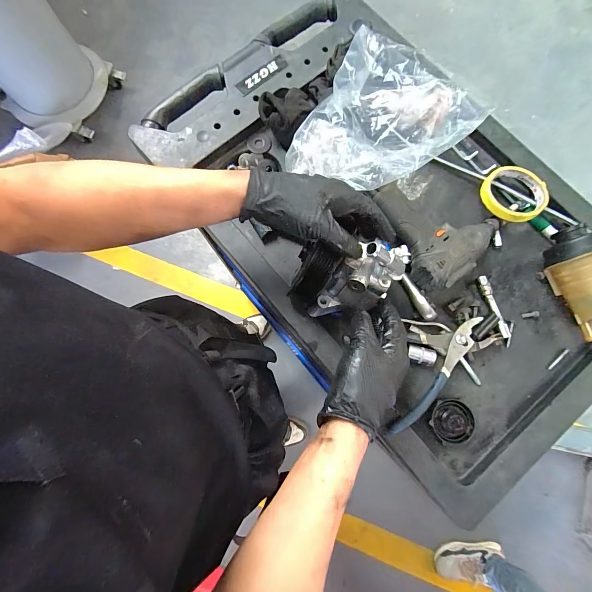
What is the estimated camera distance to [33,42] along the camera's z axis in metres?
1.39

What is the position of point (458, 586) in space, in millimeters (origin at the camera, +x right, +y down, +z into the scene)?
(609, 1086, 1216)

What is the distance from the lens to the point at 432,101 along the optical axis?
46.4 centimetres

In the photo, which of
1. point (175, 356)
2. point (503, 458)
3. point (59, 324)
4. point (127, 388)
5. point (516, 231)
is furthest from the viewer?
point (516, 231)

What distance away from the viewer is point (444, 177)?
1.731 feet

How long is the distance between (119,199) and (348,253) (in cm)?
23.6

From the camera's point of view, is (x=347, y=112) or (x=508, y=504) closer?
(x=347, y=112)

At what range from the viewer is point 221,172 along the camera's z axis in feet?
1.11

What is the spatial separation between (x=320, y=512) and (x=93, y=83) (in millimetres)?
2021

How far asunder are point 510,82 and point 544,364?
1.81m

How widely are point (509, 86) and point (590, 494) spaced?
6.077 feet

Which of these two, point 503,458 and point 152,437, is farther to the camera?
point 503,458

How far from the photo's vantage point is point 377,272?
38.6cm

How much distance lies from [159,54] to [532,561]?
281.4cm

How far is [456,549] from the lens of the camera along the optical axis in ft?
4.00

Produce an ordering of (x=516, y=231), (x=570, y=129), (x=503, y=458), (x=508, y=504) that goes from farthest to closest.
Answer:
(x=570, y=129) > (x=508, y=504) > (x=516, y=231) > (x=503, y=458)

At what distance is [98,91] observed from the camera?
5.212ft

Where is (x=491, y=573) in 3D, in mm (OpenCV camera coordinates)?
(658, 935, 1098)

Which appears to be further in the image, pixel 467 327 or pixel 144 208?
pixel 467 327

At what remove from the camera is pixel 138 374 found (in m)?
0.25

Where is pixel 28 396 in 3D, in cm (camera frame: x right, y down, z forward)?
(-14.4, 5.4, 17.5)

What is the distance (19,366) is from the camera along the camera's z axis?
17.8 centimetres

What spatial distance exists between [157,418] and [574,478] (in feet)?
5.56
